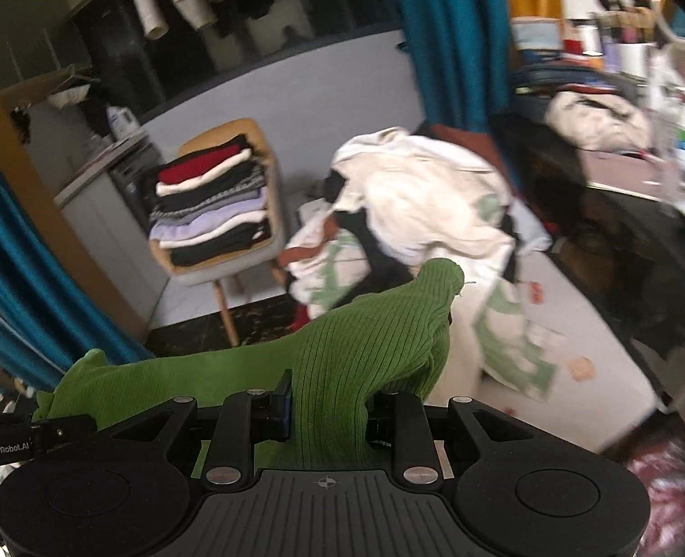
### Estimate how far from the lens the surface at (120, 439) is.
0.06 m

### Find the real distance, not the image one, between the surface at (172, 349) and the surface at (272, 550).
1.79 m

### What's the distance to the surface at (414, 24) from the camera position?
0.75 m

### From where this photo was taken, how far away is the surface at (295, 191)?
2.57 m

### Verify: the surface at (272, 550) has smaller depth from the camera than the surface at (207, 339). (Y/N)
Y

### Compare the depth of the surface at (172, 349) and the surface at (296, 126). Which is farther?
The surface at (296, 126)

